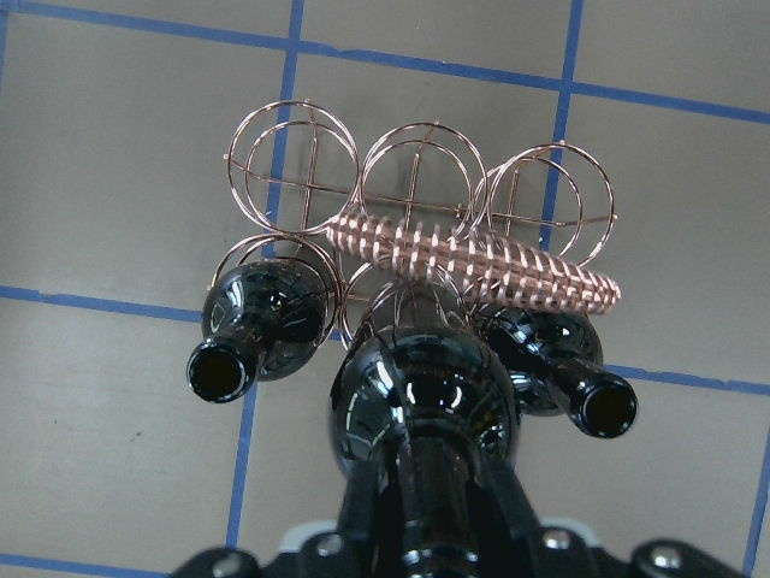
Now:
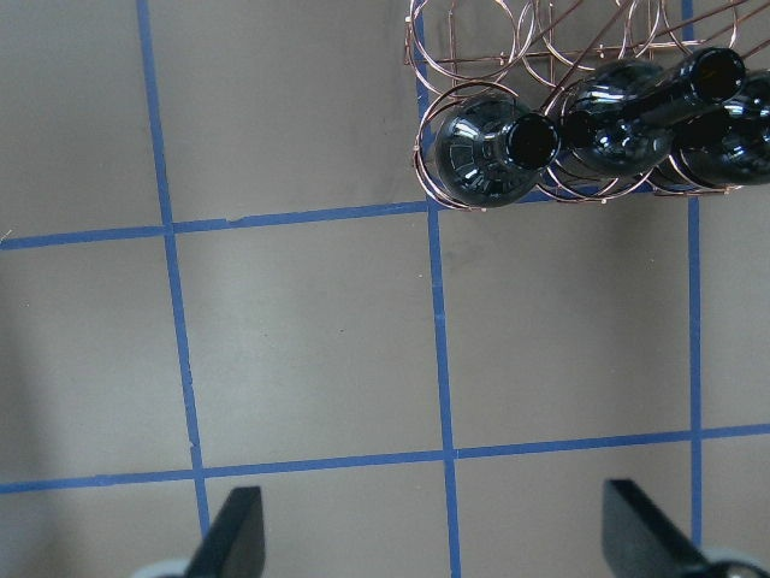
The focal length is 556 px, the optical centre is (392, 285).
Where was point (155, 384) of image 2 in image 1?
out of view
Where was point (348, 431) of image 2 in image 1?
[123, 540]
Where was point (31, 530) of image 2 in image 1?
out of view
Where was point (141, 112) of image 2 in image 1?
out of view
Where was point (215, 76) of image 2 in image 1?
[60, 144]
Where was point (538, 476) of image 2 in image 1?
out of view
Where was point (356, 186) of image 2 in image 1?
[184, 288]
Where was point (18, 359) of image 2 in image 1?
out of view
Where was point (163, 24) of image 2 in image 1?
[16, 79]
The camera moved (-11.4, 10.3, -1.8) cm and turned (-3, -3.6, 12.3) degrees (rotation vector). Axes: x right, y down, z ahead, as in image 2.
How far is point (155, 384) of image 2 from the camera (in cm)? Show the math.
In image 1: out of view, so can't triangulate
Depth ≈ 53.2 cm
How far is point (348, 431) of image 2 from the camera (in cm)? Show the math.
In image 1: (123, 540)
Lens distortion: small
Corrected for the turn = (123, 540) rotated by (3, 3.6, -12.3) degrees = (224, 545)
Parallax in x = 224 - 348 = -124 px
Pixels from centre = 224 - 392 = -168 px
Depth = (focal length × move right - pixels from centre × move ahead) / parallax = (556 × (-11.4) - (-168) × (-1.8)) / (-124) = (-6338.4 - 302.4) / (-124) = -6640.8 / (-124) = 53.6 cm
